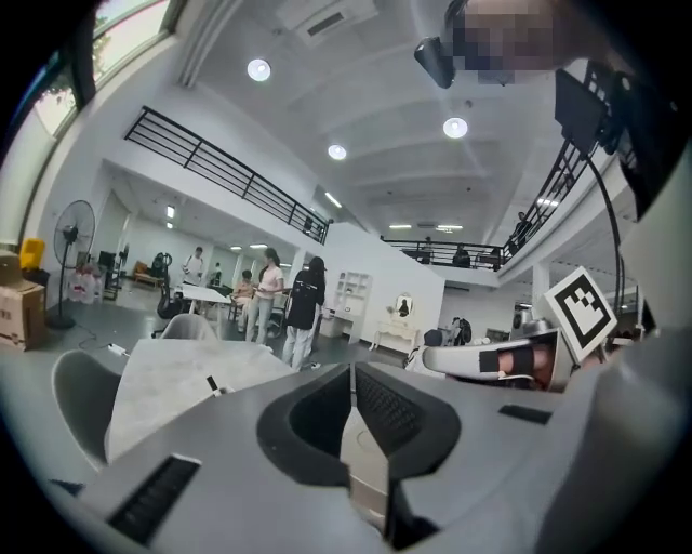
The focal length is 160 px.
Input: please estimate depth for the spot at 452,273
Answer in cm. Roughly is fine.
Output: 428 centimeters
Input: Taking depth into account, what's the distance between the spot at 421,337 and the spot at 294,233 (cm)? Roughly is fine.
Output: 416 centimeters
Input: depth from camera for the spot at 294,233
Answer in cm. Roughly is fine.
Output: 428 centimeters
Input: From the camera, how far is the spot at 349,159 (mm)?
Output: 4851 millimeters
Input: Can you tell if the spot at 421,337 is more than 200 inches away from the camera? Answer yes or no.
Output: No
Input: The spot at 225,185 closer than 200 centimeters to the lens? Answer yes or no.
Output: No
